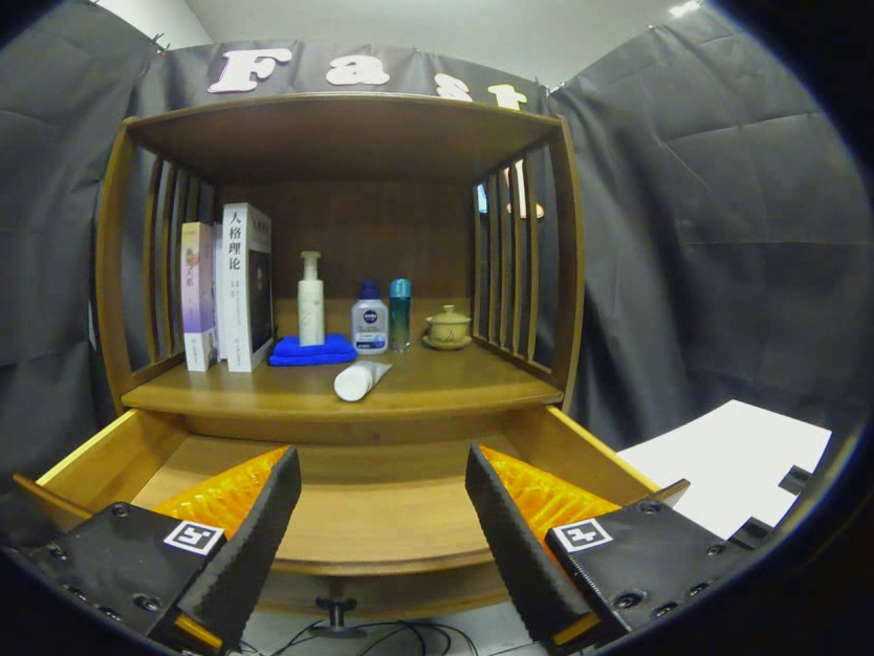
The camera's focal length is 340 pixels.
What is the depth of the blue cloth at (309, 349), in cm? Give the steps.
Real size ≈ 12.6 cm
Edges: (272, 352), (353, 347)
Apparent size = √((353 - 272)² + (352 - 347)²) = 81 px
Distance = focal length × real size / apparent size = 340 × 12.6 / 81 = 52.9 cm
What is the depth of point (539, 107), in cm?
127.8
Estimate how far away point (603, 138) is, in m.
1.013
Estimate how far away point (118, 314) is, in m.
0.309
